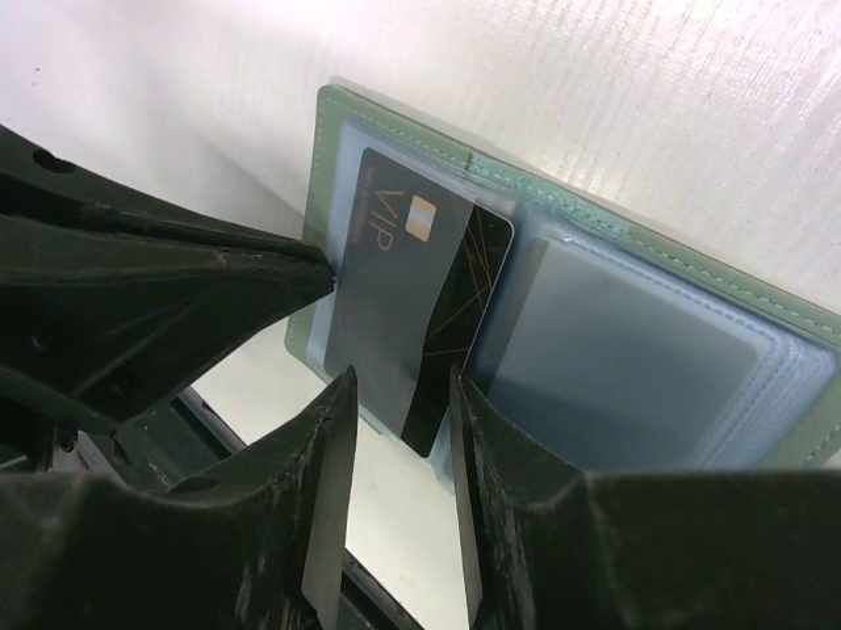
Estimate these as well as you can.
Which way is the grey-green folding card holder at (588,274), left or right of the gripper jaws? Going by the photo, right.
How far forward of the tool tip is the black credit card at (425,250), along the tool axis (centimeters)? 3.0 cm or so.
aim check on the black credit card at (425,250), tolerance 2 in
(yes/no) Yes.
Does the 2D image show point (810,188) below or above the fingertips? In the 2D image, point (810,188) is above the fingertips.
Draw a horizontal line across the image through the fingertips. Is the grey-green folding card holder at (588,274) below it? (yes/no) No.
